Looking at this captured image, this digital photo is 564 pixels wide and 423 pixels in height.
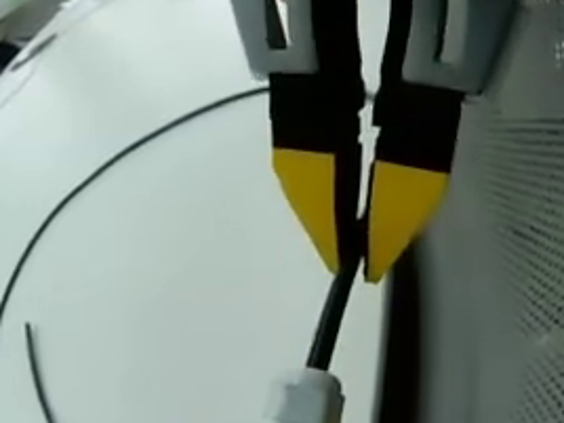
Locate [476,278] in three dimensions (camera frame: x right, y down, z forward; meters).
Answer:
(0.119, 0.040, 0.252)

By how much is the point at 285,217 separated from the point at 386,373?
14.4 centimetres

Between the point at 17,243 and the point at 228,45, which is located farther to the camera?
the point at 228,45

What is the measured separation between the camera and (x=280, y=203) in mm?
350

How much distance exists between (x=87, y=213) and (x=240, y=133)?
0.187 metres

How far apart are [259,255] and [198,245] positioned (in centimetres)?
5.9

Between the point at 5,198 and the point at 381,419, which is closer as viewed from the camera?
the point at 381,419

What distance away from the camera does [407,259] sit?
0.923 ft

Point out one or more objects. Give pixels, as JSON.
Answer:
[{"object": "small white cable gland", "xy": [301, 419]}]

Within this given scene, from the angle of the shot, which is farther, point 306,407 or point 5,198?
point 5,198

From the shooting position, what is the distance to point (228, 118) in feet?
1.480

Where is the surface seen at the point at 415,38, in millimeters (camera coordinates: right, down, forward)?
(31, -41, 96)

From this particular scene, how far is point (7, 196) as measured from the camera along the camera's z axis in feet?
1.873

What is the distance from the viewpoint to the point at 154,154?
1.521 ft

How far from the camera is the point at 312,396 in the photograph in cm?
10.3

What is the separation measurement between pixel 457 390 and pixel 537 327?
5.8 cm

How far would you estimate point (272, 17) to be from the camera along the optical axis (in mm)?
115

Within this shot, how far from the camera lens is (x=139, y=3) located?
0.910 metres
